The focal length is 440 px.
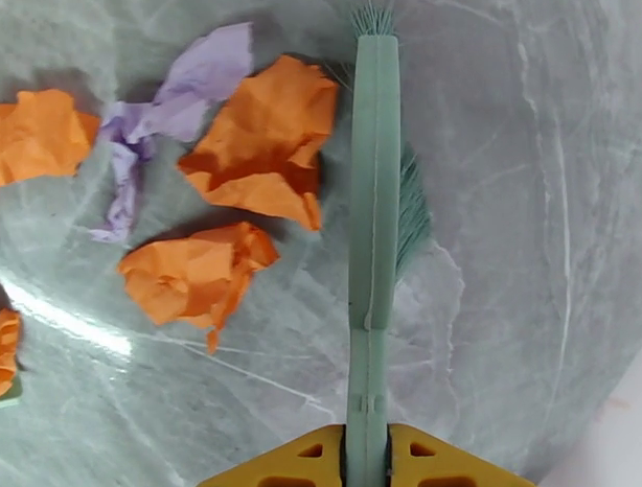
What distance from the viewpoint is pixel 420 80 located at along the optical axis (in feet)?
0.598

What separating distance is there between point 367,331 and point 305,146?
0.098m

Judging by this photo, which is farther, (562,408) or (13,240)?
(562,408)

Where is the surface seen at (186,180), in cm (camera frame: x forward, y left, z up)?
(16.5, 5.2, 2.4)

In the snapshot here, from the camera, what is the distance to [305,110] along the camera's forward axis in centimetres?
16.1

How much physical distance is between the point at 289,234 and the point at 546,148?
0.154 meters

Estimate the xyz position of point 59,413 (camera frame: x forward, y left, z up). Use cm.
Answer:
(17.9, 13.5, -8.7)

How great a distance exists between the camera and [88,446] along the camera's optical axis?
19.2 centimetres

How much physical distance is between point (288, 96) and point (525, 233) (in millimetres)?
164

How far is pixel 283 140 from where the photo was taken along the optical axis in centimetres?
16.4

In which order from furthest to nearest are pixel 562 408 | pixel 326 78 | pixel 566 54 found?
pixel 562 408
pixel 566 54
pixel 326 78

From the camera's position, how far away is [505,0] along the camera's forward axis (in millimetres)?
180

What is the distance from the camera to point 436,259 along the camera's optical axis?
22.3 centimetres

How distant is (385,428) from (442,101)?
6.16 inches

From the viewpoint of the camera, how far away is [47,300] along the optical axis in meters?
0.160

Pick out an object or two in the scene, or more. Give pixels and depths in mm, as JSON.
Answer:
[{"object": "green brush", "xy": [375, 207], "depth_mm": 84}]

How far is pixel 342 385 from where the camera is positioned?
233 mm

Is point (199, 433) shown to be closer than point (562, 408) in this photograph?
Yes
